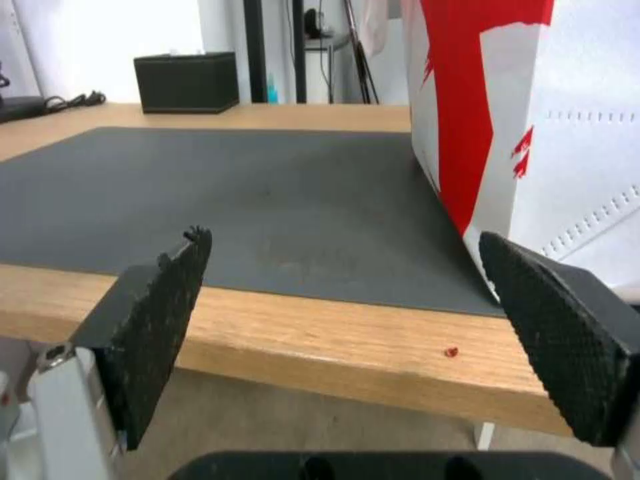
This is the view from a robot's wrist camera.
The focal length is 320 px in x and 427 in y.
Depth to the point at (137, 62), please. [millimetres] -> 752 millimetres
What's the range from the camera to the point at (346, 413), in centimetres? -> 107.6 centimetres
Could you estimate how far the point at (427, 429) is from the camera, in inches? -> 40.7 inches
